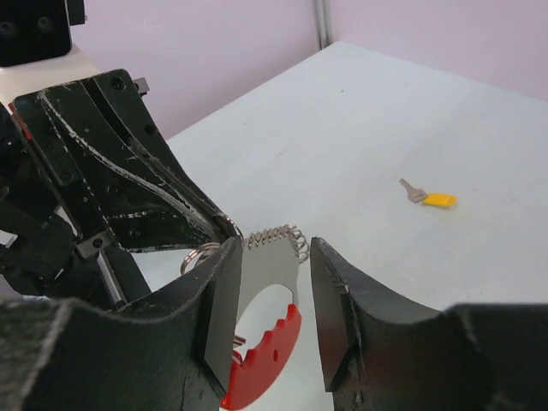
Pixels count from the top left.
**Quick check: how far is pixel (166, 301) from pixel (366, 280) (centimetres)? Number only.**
5.4

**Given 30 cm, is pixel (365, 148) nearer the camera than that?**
No.

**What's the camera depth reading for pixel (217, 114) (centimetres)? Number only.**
76.1

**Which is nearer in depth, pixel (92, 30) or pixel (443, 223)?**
pixel (443, 223)

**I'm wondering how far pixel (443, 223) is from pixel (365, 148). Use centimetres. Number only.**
19.5

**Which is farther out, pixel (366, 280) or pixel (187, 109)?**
pixel (187, 109)

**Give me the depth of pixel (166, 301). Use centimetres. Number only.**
8.0

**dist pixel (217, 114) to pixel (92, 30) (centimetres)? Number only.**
27.7

